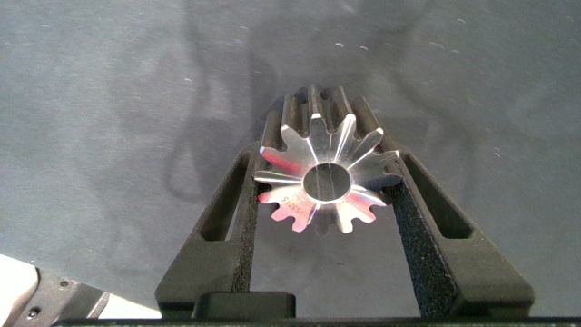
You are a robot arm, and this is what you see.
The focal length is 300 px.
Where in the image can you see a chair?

I can't see the chair here.

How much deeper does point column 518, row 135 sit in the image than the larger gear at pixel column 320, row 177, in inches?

The gap is 1.3 in.

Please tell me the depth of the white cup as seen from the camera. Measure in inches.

I don't see the white cup anywhere in the frame.

